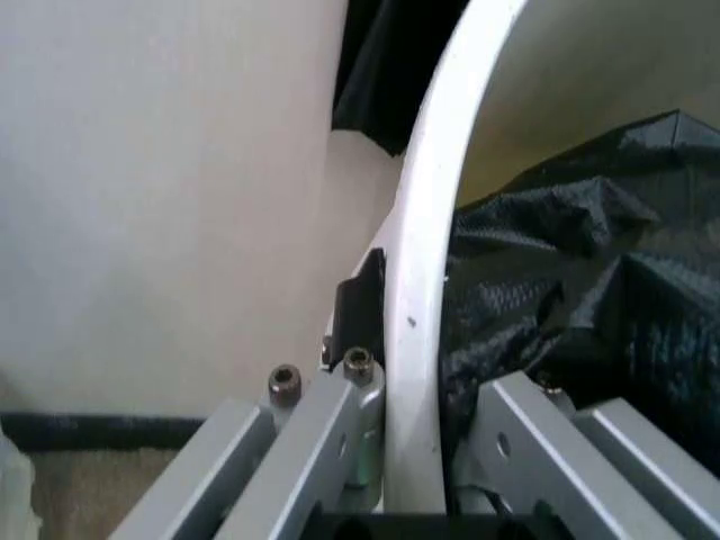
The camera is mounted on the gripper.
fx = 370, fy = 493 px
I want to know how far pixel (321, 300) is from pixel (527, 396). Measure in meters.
0.341 m.

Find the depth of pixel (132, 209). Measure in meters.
0.320 m.

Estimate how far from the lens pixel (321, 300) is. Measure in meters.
0.409 m.

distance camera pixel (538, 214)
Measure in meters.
0.121 m.

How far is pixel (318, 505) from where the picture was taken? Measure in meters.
0.067 m.

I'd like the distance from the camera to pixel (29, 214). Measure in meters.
0.309 m.

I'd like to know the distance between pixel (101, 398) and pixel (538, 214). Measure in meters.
0.510 m.

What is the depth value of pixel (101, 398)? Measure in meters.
0.441 m.

